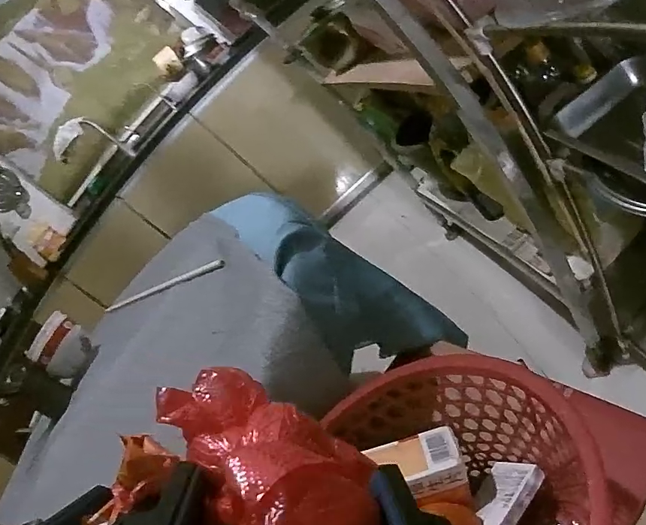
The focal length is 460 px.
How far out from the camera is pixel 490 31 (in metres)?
0.398

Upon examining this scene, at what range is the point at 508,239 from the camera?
2.773 ft

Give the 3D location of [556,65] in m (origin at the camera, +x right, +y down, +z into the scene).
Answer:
(0.407, -0.361, 0.684)

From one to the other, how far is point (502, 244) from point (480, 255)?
13.37 inches

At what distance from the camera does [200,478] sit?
0.336 ft

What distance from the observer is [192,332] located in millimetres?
490

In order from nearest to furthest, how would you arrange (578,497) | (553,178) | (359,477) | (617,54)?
1. (359,477)
2. (578,497)
3. (553,178)
4. (617,54)

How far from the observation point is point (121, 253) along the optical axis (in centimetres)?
174.5

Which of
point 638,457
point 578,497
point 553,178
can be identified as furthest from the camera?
point 553,178

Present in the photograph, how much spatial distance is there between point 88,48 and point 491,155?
210.9cm

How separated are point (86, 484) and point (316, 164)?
4.930ft

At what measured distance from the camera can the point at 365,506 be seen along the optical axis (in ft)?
0.309

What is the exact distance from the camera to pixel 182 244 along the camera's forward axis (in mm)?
808

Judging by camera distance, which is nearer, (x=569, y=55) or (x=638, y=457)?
(x=638, y=457)

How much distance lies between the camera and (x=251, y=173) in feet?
5.697

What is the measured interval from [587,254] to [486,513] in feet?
1.540

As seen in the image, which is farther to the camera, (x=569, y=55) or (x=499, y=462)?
(x=569, y=55)

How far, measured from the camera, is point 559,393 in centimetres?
21.7

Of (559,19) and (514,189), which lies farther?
(514,189)

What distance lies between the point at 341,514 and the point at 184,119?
1.707 metres

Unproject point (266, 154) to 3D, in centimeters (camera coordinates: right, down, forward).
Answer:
(-20.7, -41.7, 172.2)

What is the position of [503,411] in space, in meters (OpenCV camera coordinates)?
(0.120, 0.093, 0.274)

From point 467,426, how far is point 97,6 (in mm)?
2372
